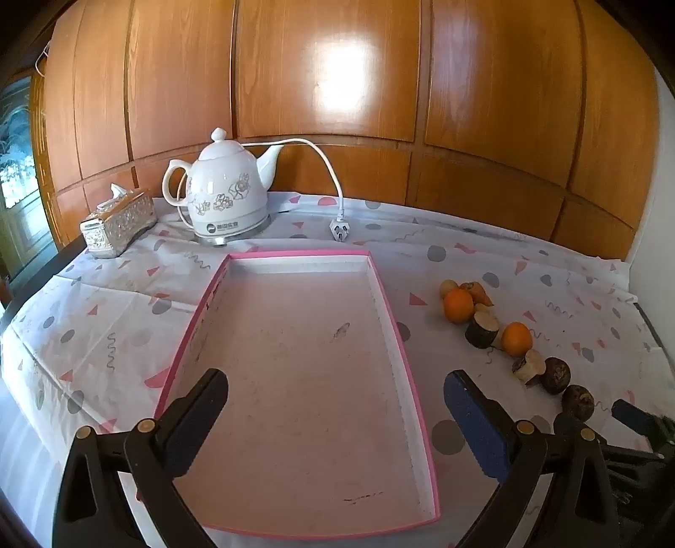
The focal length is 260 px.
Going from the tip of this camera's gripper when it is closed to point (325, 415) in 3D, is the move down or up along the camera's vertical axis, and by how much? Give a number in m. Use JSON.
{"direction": "down", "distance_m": 0.058}

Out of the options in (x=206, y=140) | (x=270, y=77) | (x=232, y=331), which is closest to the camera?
(x=232, y=331)

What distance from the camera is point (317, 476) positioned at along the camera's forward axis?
5.64 inches

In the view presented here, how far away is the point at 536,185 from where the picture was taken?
40.1 centimetres

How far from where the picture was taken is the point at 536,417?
0.561 ft

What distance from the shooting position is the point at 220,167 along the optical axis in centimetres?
34.6

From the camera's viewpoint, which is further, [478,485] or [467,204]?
[467,204]

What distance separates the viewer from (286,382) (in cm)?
20.5

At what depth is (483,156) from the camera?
402mm

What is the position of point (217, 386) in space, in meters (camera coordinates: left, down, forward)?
(0.049, 0.038, 0.094)

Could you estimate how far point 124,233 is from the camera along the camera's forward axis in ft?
1.32

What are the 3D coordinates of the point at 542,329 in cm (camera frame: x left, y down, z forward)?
(-28.5, 4.9, 27.0)

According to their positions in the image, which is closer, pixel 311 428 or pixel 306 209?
pixel 311 428

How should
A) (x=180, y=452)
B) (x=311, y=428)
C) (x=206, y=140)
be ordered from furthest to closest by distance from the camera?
(x=206, y=140) → (x=311, y=428) → (x=180, y=452)

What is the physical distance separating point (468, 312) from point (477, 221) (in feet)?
1.08

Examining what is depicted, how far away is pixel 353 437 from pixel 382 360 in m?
0.08

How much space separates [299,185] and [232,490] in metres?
0.53

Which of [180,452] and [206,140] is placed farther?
[206,140]

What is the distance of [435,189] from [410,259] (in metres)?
0.21

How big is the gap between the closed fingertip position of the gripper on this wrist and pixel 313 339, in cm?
11.6

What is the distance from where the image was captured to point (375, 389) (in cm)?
20.1

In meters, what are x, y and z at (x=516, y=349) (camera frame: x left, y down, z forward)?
(-0.192, 0.059, 0.222)

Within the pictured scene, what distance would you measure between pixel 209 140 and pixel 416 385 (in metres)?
0.62

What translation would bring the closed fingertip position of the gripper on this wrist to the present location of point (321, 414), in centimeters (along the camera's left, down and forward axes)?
(1.0, 5.7, 5.3)

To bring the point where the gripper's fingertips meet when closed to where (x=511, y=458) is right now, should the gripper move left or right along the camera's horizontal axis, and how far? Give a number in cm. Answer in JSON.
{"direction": "right", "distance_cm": 5.2}

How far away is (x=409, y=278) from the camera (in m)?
0.34

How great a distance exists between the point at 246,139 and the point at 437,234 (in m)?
0.44
